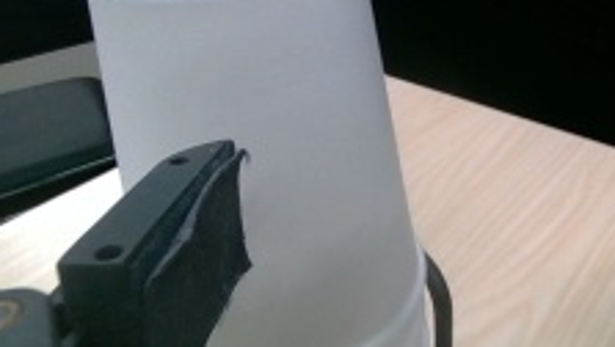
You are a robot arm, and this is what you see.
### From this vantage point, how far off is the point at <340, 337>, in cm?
approximately 16.0 cm

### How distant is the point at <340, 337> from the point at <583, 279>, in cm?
approximately 26.1 cm

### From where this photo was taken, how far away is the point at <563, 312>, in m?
approximately 0.343 m

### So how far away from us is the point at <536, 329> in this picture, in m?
approximately 0.337 m

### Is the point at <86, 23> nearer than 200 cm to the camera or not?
yes

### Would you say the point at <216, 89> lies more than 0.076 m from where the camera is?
yes

